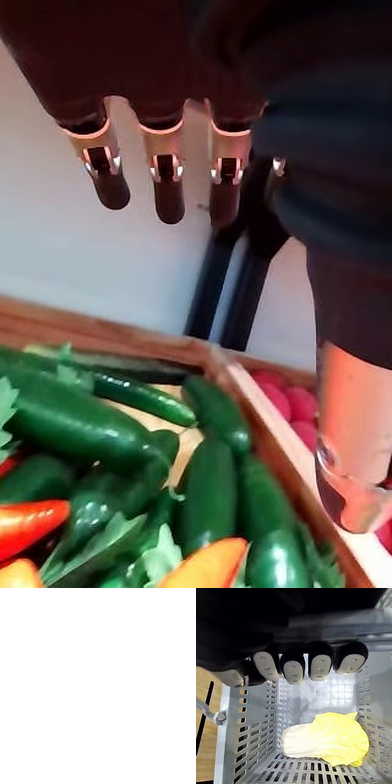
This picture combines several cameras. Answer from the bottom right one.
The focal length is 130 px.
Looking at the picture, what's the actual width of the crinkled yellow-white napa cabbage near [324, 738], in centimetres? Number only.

10.1

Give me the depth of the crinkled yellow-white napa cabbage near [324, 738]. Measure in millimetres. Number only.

292

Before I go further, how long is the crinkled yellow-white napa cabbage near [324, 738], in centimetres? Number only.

18.6

